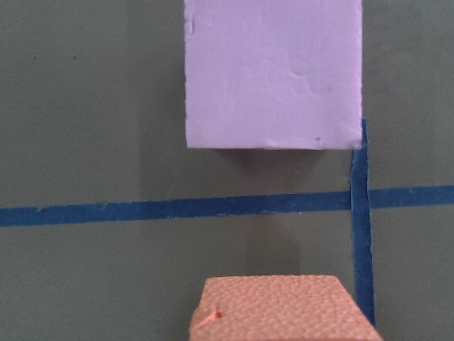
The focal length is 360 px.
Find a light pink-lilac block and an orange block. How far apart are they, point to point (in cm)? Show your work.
Light pink-lilac block: at (274, 64), depth ≈ 12.7 cm
Orange block: at (281, 310), depth ≈ 12.5 cm
Difference across the image ≈ 8.5 cm
Depth difference = 12.7 − 12.5 = 0.2 cm
Distance = √(difference across the image² + depth difference²) = √(8.5² + 0.2²) = 8.5 cm
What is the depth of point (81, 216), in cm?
18.9
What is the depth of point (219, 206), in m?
0.188
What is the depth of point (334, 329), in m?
0.111
